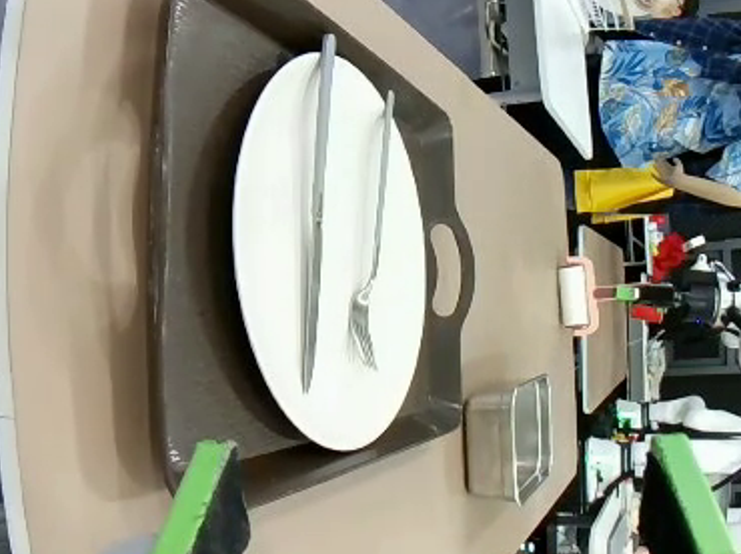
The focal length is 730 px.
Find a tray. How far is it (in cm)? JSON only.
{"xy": [233, 25], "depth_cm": 39.6}
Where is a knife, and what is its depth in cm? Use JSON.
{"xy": [327, 43], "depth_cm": 44.0}
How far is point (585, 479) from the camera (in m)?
2.20
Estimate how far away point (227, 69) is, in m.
0.39
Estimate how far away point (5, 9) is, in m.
1.10
